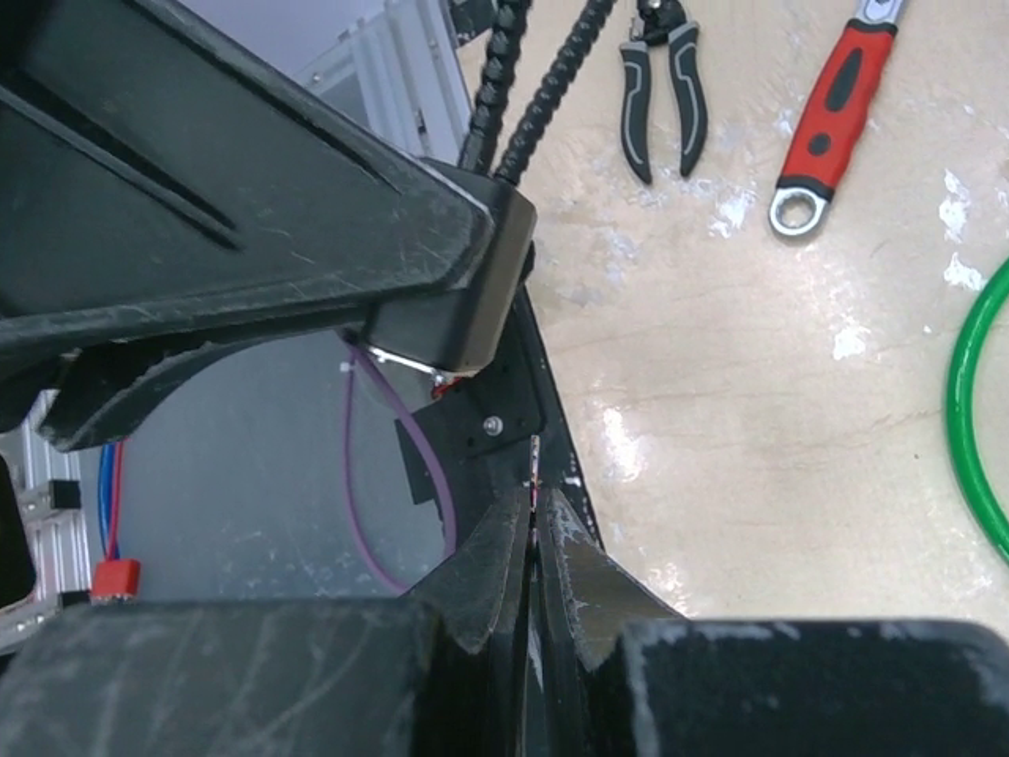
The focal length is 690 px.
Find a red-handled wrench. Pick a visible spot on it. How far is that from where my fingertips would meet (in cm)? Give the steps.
Where the fingertips would meet: at (535, 509), depth ≈ 14.8 cm
Red-handled wrench: at (834, 114), depth ≈ 39.8 cm
Ahead = object depth - fingertip depth = 39.8 - 14.8 = 25.0 cm
Right of the fingertips ≈ 17.2 cm
Down from the fingertips ≈ -18.6 cm
Total distance = √(ahead² + right² + down²) = √(25.0² + 17.2² + (-18.6)²) = 35.6 cm
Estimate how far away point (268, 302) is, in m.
0.101
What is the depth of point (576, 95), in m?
0.493
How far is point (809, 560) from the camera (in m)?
0.387
